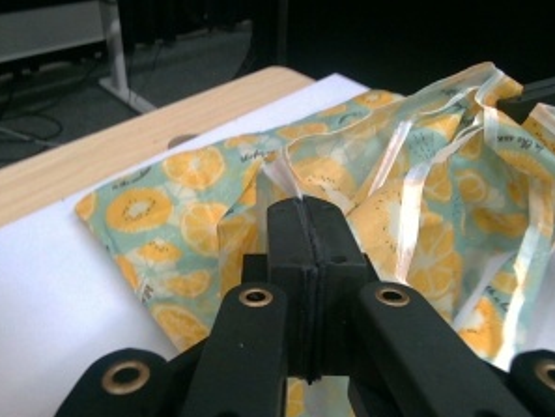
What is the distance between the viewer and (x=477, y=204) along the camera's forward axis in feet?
0.770

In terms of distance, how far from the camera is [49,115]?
165.8cm

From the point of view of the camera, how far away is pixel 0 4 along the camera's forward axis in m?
1.408

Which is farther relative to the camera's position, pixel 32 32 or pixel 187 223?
pixel 32 32

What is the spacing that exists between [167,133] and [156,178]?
0.131 metres

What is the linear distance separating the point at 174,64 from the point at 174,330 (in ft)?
6.839

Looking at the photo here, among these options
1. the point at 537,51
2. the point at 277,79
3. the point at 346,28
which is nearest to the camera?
the point at 277,79

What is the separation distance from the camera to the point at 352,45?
1032 mm

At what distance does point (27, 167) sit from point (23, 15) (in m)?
1.447

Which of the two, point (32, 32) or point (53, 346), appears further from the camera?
point (32, 32)

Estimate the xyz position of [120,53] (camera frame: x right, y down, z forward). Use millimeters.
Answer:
(-665, -657, 1685)

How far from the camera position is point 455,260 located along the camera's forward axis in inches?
9.39

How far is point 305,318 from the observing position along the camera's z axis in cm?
8.4

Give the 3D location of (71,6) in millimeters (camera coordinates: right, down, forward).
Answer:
(-794, -780, 1525)

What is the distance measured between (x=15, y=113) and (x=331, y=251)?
1.937 meters

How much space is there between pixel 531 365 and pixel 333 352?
1.41 inches

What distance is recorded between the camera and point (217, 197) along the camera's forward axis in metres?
0.340

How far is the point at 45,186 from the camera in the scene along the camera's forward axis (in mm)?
362

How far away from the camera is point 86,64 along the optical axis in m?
1.982

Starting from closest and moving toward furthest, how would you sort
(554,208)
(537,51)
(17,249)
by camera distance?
(554,208), (17,249), (537,51)

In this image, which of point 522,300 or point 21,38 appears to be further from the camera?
point 21,38

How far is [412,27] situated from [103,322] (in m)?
0.870

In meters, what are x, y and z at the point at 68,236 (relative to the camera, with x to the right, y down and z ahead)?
(-0.157, 0.021, 0.298)
